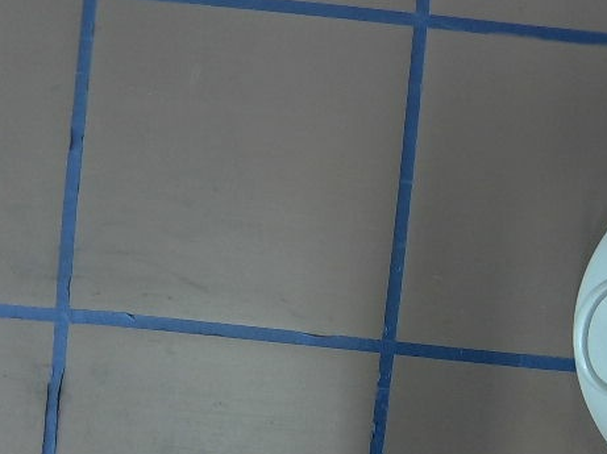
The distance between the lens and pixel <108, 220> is 459 mm.
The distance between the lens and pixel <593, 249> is 430 mm.
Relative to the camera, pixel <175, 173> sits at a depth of 455 mm.
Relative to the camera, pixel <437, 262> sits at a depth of 439 mm.
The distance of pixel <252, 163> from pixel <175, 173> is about 56 mm.
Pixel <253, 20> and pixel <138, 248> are 185 mm apart.
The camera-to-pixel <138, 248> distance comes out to 457 mm.
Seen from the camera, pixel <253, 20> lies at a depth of 453 mm.
